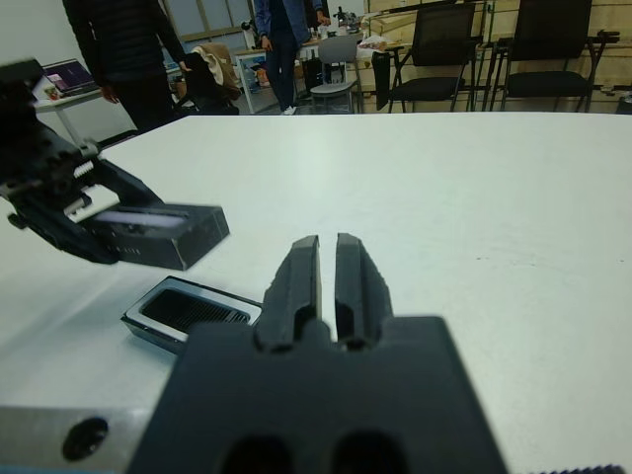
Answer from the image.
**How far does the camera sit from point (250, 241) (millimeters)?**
approx. 316 millimeters

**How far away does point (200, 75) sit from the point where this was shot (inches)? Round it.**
approx. 81 inches

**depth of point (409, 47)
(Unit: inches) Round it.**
approx. 94 inches

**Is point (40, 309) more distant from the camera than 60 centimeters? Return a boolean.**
false

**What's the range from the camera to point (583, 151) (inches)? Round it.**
approx. 14 inches

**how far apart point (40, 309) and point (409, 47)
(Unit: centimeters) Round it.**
approx. 288 centimeters

